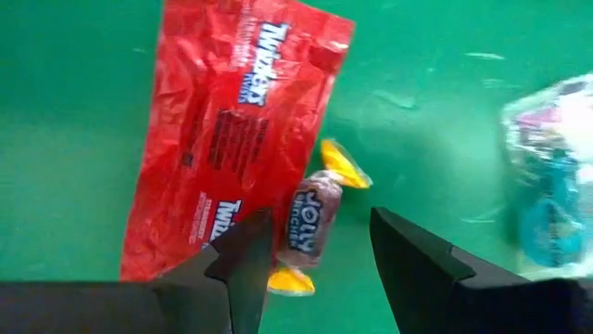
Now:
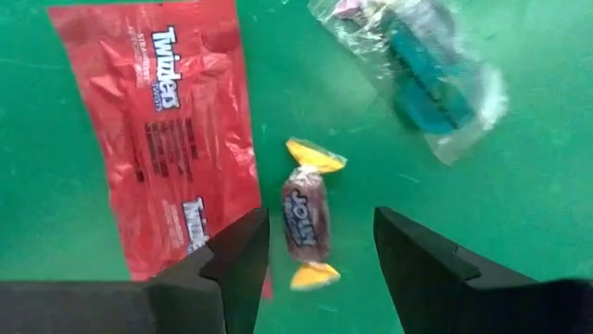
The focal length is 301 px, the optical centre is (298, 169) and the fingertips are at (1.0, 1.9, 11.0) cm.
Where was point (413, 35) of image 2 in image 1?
[574, 177]
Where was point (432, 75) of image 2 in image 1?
[569, 216]
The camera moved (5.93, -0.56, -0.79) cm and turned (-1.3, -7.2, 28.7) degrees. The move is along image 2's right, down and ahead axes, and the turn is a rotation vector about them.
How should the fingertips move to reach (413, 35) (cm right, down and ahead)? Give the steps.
In image 1: (574, 177)
Lens distortion: small
Without the rotation = (574, 177) rotated by (1.3, 7.2, -28.7) degrees = (616, 9)
Disparity in x = 616 - 413 = 203 px
Pixels from centre = 616 - 298 = 318 px
Depth = (focal length * move right - pixels from centre * move ahead) / disparity = (301 * 5.93 - 318 * (-0.79)) / 203 = (1784.93 - (-251.22)) / 203 = 2036.15 / 203 = 10.0 cm
Right of the camera = (x - centre x) * depth / focal length = (413 - 298) * 10.0 / 301 = 3.8 cm
Down from the camera = (y - centre y) * depth / focal length = (35 - 169) * 10.0 / 301 = -4.5 cm
Offset = (right, down, depth) - fingertips = (3.8, -4.5, 10.0) - (1.0, 1.9, 11.0) = (2.8, -6.4, -1.0) cm
Is that point where the fingertips would close? no
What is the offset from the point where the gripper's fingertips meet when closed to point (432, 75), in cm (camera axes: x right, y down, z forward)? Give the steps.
In image 1: (569, 216)
Lens distortion: small
Without the rotation = (569, 216) rotated by (1.3, 7.2, -28.7) degrees = (632, 51)
Disparity in x = 632 - 432 = 200 px
Pixels from centre = 632 - 298 = 334 px
Depth = (focal length * move right - pixels from centre * move ahead) / disparity = (301 * 5.93 - 334 * (-0.79)) / 200 = (1784.93 - (-263.86)) / 200 = 2048.79 / 200 = 10.2 cm
Right of the camera = (x - centre x) * depth / focal length = (432 - 298) * 10.2 / 301 = 4.5 cm
Down from the camera = (y - centre y) * depth / focal length = (75 - 169) * 10.2 / 301 = -3.2 cm
Offset = (right, down, depth) - fingertips = (4.5, -3.2, 10.2) - (1.0, 1.9, 11.0) = (3.5, -5.1, -0.8) cm
Is that point where the fingertips would close? no
